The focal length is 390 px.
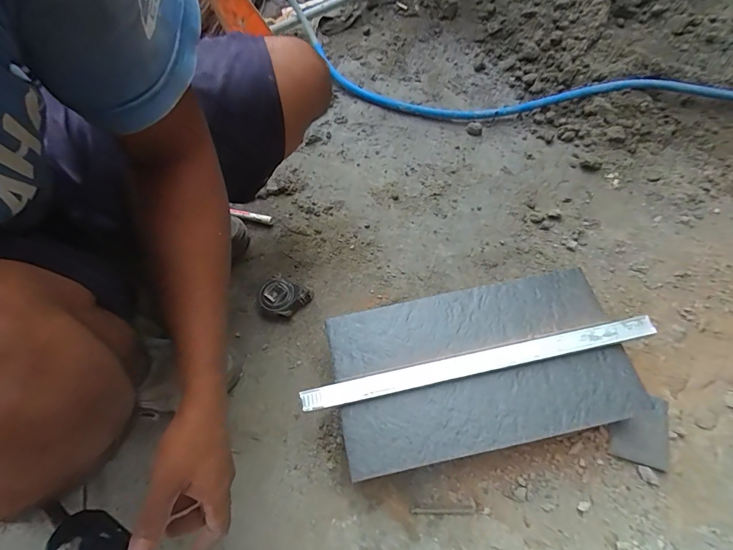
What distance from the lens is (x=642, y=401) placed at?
1.692ft

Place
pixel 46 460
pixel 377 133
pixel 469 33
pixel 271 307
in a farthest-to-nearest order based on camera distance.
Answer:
pixel 469 33 → pixel 377 133 → pixel 271 307 → pixel 46 460

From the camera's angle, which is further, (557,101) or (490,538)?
(557,101)

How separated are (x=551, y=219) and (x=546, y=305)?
257mm

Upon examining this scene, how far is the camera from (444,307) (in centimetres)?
57.8

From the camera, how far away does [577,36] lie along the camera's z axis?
0.927 metres

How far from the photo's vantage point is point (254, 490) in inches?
21.78

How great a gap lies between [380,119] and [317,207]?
0.876 ft

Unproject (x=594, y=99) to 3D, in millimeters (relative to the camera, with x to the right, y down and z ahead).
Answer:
(498, -385, 856)

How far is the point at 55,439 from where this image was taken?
0.619 feet

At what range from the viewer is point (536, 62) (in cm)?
94.9

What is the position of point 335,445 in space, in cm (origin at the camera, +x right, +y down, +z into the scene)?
(-4.6, 25.4, 58.1)

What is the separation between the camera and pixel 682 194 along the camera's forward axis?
77.4cm

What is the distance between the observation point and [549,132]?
877mm

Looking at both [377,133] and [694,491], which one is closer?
[694,491]

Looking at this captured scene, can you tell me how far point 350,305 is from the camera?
665 millimetres

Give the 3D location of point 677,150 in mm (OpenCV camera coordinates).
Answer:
(649, -259, 816)

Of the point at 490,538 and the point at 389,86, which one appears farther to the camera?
the point at 389,86

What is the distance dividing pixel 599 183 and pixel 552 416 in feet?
1.725

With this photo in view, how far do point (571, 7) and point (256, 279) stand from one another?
1.009 meters

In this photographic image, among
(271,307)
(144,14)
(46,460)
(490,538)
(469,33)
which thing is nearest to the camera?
(46,460)

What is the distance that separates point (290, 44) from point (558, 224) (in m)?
0.570

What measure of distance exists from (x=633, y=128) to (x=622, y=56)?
6.87 inches
